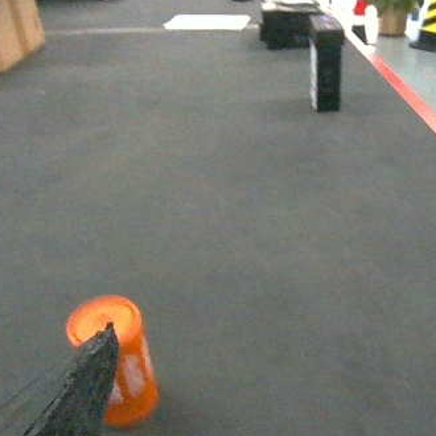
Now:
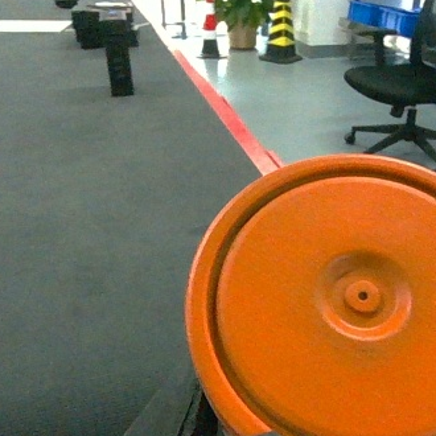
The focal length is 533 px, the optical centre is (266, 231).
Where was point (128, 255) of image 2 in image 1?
[400, 349]
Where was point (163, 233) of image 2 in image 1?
[432, 317]
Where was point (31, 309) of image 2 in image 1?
[304, 424]
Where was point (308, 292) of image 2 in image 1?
out of view
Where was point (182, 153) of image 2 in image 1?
[419, 196]
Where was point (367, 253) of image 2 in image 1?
out of view
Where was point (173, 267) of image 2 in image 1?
out of view
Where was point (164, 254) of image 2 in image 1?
out of view
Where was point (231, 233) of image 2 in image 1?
moved
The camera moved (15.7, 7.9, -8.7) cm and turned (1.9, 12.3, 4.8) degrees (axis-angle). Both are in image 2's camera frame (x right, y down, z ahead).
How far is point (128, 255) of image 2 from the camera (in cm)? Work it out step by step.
In image 1: (400, 349)
Lens distortion: small
Corrected for the turn = (400, 349) rotated by (-1.9, -12.3, -4.8) degrees = (293, 357)
Parallax in x = 293 - 128 = 165 px
Pixels from centre = 293 - 266 = 27 px
Depth = (focal length × move right - pixels from centre × move ahead) / parallax = (533 × 15.7 - 27 × (-8.7)) / 165 = (8368.1 - (-234.9)) / 165 = 8603 / 165 = 52.1 cm
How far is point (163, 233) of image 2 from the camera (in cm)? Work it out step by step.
In image 1: (432, 317)
Lens distortion: small
Corrected for the turn = (432, 317) rotated by (-1.9, -12.3, -4.8) degrees = (320, 322)
Parallax in x = 320 - 163 = 157 px
Pixels from centre = 320 - 266 = 54 px
Depth = (focal length × move right - pixels from centre × move ahead) / parallax = (533 × 15.7 - 54 × (-8.7)) / 157 = (8368.1 - (-469.8)) / 157 = 8837.9 / 157 = 56.3 cm
